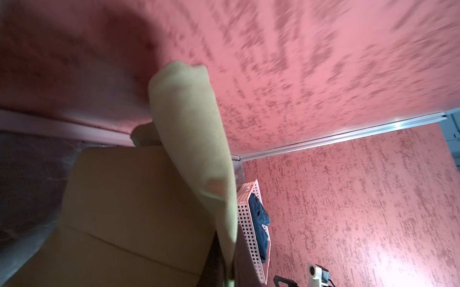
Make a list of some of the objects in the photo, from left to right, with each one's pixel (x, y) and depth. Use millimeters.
1. white perforated plastic basket: [245, 220]; 644 mm
2. dark blue cloth: [259, 216]; 725 mm

